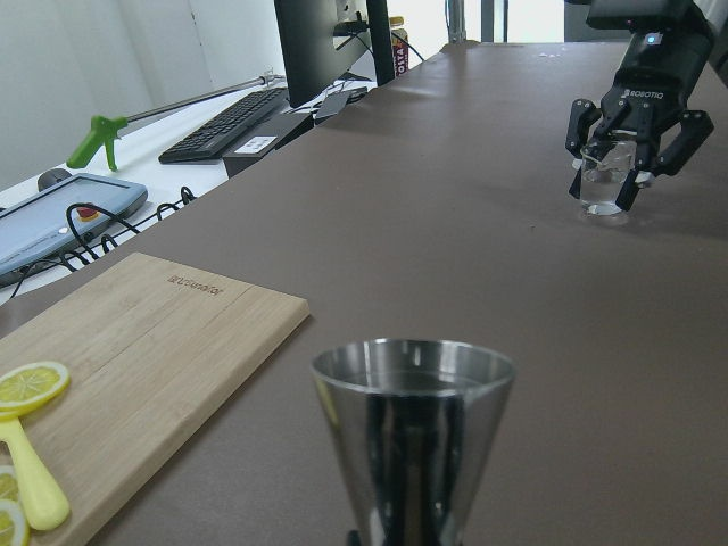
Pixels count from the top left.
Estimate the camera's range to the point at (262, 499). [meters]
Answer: 0.333 m
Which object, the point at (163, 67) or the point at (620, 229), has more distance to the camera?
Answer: The point at (163, 67)
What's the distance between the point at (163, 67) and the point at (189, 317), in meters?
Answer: 2.195 m
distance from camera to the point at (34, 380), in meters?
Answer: 0.412 m
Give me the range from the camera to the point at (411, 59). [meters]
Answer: 1.354 m
